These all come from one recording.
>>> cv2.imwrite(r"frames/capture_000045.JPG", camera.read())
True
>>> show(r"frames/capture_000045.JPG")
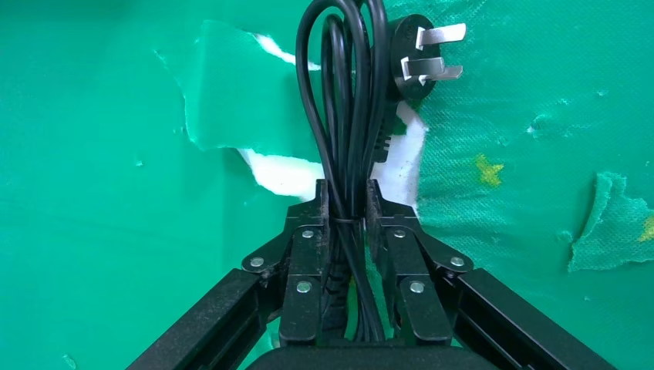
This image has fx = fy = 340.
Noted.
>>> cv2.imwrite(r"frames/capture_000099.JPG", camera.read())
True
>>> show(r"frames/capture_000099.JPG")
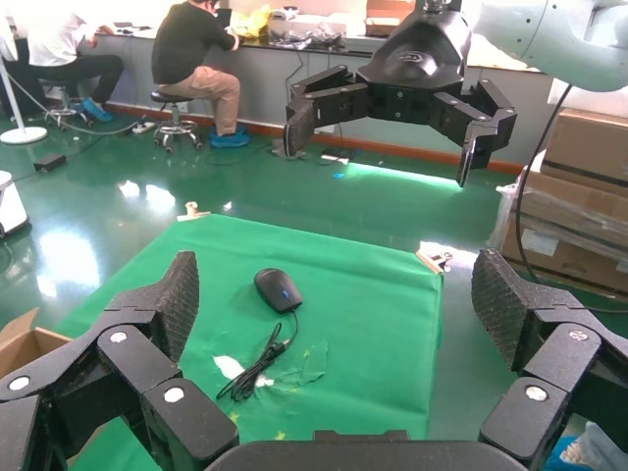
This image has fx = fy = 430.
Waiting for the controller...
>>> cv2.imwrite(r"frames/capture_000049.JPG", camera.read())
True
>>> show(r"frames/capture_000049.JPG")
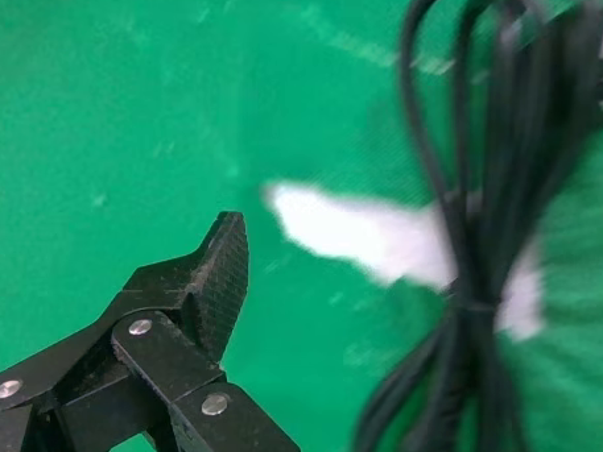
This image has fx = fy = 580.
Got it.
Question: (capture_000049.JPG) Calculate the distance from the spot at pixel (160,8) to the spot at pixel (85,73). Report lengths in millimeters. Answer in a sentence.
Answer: A string stretched from the spot at pixel (160,8) to the spot at pixel (85,73) would measure 47 mm.

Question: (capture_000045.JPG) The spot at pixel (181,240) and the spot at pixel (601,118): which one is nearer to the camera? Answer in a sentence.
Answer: From the camera's viewpoint, the closer of the spot at pixel (181,240) and the spot at pixel (601,118) is the spot at pixel (601,118).

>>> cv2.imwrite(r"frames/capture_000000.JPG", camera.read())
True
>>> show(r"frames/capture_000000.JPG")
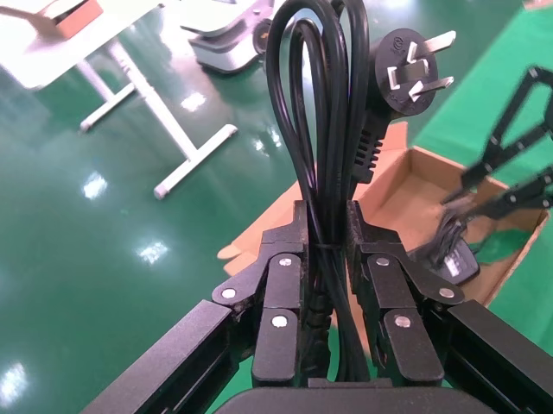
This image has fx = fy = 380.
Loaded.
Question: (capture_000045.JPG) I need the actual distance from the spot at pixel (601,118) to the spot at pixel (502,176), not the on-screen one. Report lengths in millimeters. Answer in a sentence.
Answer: Measured in 3D, the distance from the spot at pixel (601,118) to the spot at pixel (502,176) is 52 mm.

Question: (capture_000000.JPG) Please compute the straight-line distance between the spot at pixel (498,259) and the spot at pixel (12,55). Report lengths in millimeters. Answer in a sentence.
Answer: The spot at pixel (498,259) and the spot at pixel (12,55) are 1612 mm apart.

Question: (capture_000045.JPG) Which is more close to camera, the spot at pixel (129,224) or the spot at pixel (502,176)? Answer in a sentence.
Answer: The spot at pixel (129,224) and the spot at pixel (502,176) differ in depth, and the closer of them is the spot at pixel (502,176).

